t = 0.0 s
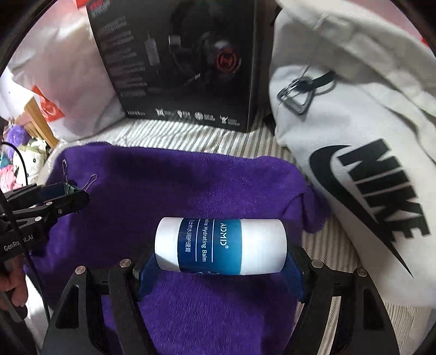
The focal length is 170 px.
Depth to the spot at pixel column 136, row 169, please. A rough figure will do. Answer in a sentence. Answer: The spot at pixel column 136, row 169 sits 0.16 metres from the camera.
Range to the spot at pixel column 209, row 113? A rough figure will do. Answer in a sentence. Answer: Along the camera's viewing axis, the spot at pixel column 209, row 113 is 0.20 metres out.
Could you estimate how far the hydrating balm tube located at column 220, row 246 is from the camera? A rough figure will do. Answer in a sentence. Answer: The depth of the hydrating balm tube located at column 220, row 246 is 0.08 metres.
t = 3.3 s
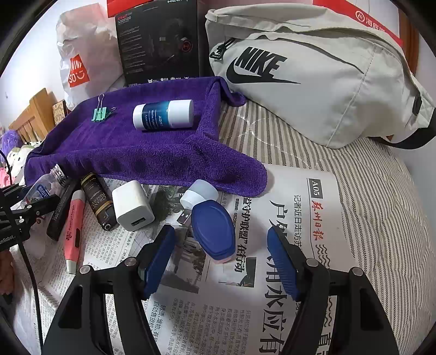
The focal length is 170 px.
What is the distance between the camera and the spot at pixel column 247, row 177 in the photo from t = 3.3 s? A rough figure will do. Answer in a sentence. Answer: The depth of the spot at pixel column 247, row 177 in the photo from t = 3.3 s is 0.13 metres.
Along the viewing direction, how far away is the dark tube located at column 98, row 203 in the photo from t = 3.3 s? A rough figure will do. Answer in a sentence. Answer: The dark tube located at column 98, row 203 in the photo from t = 3.3 s has a depth from the camera of 0.12 metres.
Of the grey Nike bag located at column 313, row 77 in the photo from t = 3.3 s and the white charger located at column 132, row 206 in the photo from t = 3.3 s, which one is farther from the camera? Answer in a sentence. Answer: For the white charger located at column 132, row 206 in the photo from t = 3.3 s versus the grey Nike bag located at column 313, row 77 in the photo from t = 3.3 s, the deeper object is the grey Nike bag.
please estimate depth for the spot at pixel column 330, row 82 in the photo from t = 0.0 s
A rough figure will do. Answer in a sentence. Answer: The picture puts the spot at pixel column 330, row 82 in the photo from t = 0.0 s at a depth of 0.10 metres.
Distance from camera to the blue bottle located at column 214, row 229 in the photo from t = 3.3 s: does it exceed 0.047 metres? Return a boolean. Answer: true
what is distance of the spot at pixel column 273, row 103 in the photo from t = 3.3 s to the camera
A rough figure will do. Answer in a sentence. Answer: Seen from the camera, the spot at pixel column 273, row 103 in the photo from t = 3.3 s lies at a depth of 0.21 metres.
